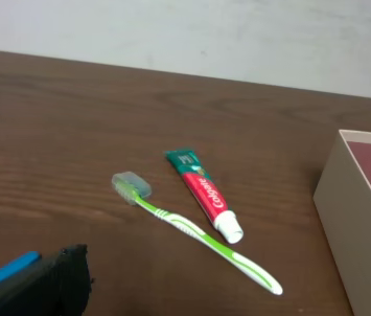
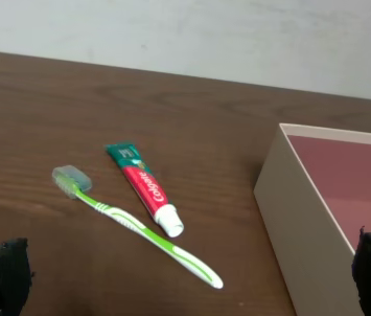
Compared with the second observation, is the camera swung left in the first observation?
yes
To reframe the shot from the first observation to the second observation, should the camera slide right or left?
right
